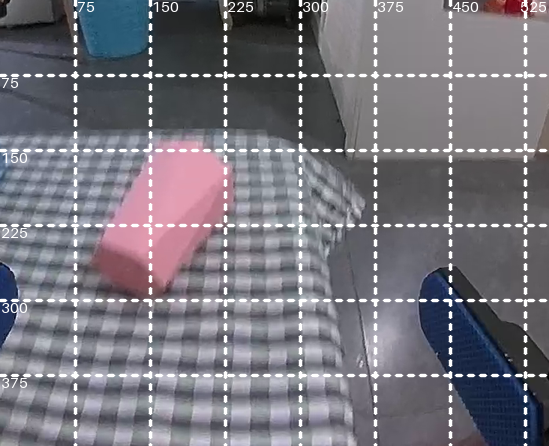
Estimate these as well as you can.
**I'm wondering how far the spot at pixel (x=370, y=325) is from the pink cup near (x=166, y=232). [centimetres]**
around 70.8 cm

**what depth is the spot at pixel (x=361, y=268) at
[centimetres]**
around 103.1 cm

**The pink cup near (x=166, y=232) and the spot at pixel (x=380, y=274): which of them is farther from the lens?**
the spot at pixel (x=380, y=274)

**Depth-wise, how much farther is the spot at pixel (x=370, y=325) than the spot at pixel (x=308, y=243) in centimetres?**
around 57.3 cm

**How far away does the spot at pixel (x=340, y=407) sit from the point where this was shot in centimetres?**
around 25.0 cm

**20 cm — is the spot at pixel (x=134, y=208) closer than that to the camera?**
no

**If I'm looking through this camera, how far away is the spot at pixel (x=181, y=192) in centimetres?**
around 30.3 cm

